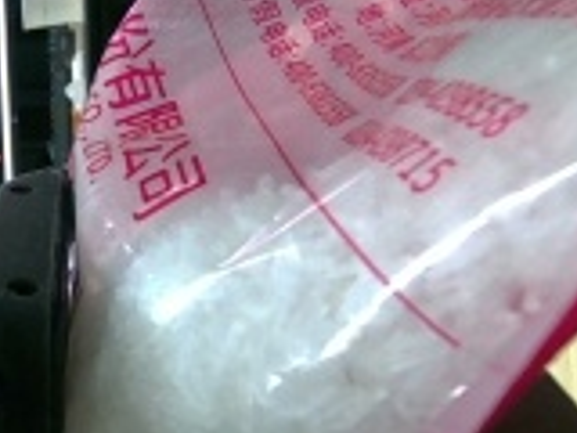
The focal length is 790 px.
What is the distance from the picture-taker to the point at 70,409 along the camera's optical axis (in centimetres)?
8.3

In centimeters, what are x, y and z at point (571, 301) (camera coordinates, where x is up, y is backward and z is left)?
(-0.7, -6.6, -2.1)

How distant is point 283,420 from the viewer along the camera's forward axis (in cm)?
7.1

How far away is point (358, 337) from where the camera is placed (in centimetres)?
7.0

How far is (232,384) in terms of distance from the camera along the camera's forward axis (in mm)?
74

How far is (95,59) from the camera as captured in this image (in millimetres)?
1278

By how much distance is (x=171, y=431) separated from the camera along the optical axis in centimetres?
7.6

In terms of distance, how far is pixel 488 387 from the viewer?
6.6cm

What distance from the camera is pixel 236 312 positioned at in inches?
3.02

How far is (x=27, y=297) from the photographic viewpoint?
3.25 inches
